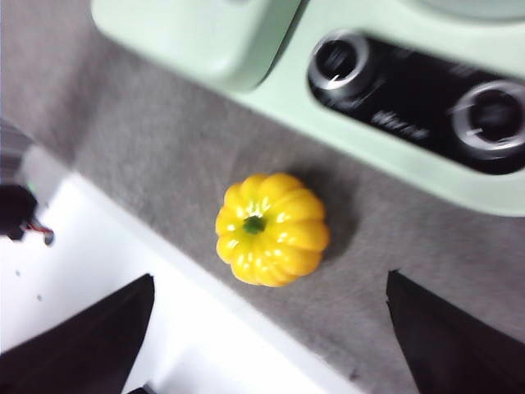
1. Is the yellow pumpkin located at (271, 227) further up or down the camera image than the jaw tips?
In the camera image, the yellow pumpkin located at (271, 227) appears further up.
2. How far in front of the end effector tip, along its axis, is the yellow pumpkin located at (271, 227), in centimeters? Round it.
Still 11 centimetres.
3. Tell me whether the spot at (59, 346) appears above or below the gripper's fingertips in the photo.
The spot at (59, 346) appears below the gripper's fingertips in the photo.
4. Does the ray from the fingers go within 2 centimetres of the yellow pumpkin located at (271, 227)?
No.
